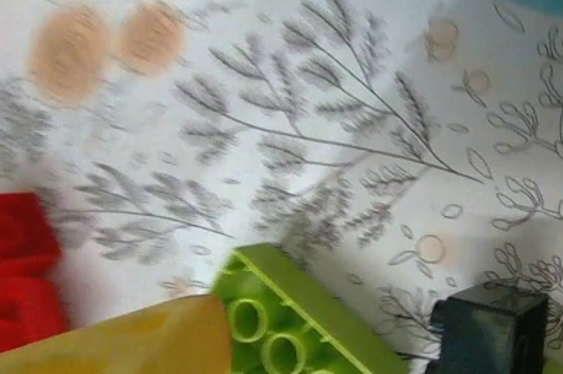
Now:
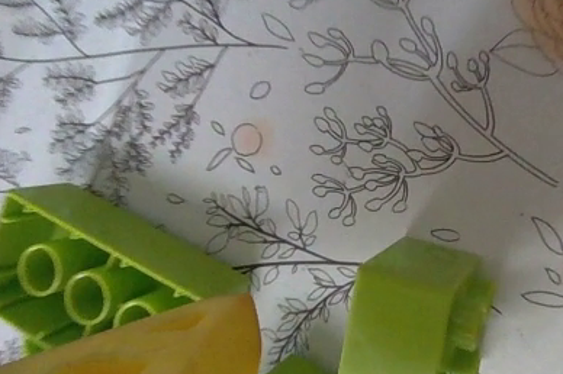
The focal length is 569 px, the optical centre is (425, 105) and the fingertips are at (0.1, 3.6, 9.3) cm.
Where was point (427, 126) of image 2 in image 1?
out of view
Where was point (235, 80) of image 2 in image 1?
[431, 196]
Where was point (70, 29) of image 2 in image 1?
[291, 109]
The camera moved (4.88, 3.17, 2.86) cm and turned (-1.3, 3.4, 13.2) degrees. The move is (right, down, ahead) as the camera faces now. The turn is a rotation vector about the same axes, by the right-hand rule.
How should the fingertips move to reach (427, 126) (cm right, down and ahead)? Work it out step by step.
Match in image 1: out of view, so can't triangulate
Depth ≈ 13.9 cm
Right of the camera = (x - centre x) * depth / focal length = (427 - 425) * 13.9 / 569 = 0.0 cm
Down from the camera = (y - centre y) * depth / focal length = (126 - 105) * 13.9 / 569 = 0.5 cm
From the fingertips = (right, down, depth) - fingertips = (0.0, 0.5, 13.9) - (0.1, 3.6, 9.3) = (-0.1, -3.1, 4.6) cm
Between the fingers? no
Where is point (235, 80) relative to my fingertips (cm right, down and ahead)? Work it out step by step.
Match in image 1: (431, 196)
Lens distortion: small
Corrected for the turn = (431, 196) rotated by (1.3, -3.4, -13.2) degrees = (417, 183)
Disparity in x = 417 - 235 = 182 px
Pixels from centre = 417 - 425 = -8 px
Depth = (focal length * move right - pixels from centre * move ahead) / disparity = (569 * 4.88 - (-8) * 2.86) / 182 = (2776.72 - (-22.88)) / 182 = 2799.6 / 182 = 15.4 cm
Right of the camera = (x - centre x) * depth / focal length = (235 - 425) * 15.4 / 569 = -5.1 cm
Down from the camera = (y - centre y) * depth / focal length = (80 - 105) * 15.4 / 569 = -0.7 cm
From the fingertips = (right, down, depth) - fingertips = (-5.1, -0.7, 15.4) - (0.1, 3.6, 9.3) = (-5.2, -4.3, 6.1) cm
Between the fingers? no
